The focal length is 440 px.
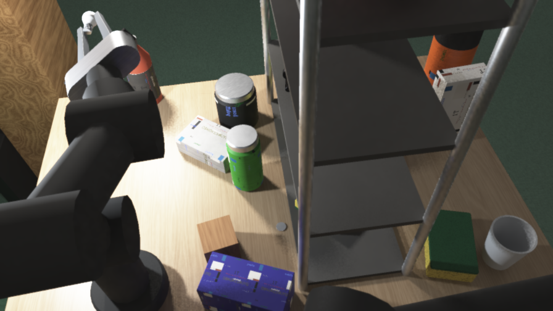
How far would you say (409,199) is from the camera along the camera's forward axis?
636 mm

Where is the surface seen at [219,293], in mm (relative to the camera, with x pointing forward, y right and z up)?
(654, -84, -204)

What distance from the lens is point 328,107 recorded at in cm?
53.3

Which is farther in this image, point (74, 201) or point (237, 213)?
point (237, 213)

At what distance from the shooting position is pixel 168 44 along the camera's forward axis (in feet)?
8.727

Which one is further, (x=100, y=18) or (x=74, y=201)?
(x=100, y=18)

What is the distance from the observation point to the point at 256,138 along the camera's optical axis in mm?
769

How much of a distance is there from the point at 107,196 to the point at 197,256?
1.042 ft

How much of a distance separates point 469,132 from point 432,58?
50.2cm

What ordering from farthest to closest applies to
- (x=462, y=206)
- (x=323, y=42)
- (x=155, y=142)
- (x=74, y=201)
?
1. (x=462, y=206)
2. (x=155, y=142)
3. (x=74, y=201)
4. (x=323, y=42)

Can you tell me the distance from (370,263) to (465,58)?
455 millimetres

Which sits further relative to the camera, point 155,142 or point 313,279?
point 313,279

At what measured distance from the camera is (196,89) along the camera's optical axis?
105.1 centimetres

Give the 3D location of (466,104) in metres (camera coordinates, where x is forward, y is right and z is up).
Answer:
(0.831, 0.357, 0.095)

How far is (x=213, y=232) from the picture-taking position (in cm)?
73.8

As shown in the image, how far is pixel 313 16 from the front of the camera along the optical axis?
0.332 m

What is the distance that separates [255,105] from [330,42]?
22.41 inches

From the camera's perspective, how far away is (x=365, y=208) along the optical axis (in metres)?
0.628

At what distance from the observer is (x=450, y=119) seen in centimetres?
85.5

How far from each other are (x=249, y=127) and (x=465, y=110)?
16.33 inches

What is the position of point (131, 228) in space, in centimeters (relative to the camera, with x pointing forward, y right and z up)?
(60.0, -19.6, -9.9)

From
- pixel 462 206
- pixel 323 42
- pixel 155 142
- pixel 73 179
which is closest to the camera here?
pixel 323 42

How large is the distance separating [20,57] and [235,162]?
1.098 metres
